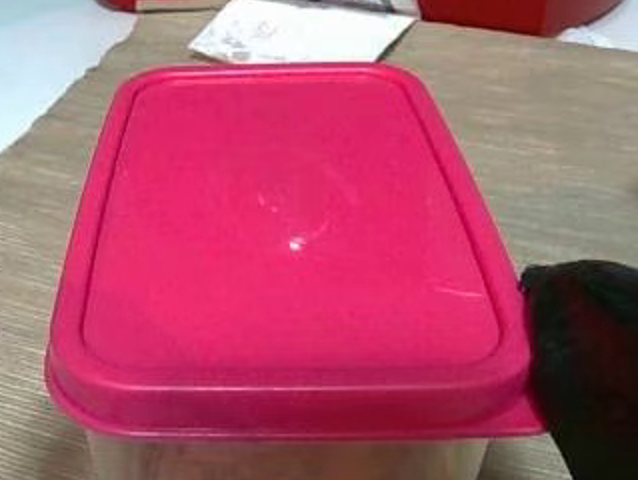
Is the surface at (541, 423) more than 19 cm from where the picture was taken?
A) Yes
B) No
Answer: B
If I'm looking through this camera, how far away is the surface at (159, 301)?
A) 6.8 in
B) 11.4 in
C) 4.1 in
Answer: C
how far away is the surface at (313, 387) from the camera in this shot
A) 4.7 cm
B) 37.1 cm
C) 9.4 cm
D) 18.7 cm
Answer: C
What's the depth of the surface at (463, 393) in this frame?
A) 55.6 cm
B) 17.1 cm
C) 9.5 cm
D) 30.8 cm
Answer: C
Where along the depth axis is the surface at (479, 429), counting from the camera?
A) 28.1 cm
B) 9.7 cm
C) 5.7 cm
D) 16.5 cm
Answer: B
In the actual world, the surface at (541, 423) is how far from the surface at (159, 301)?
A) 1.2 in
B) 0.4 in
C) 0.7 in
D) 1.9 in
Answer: D
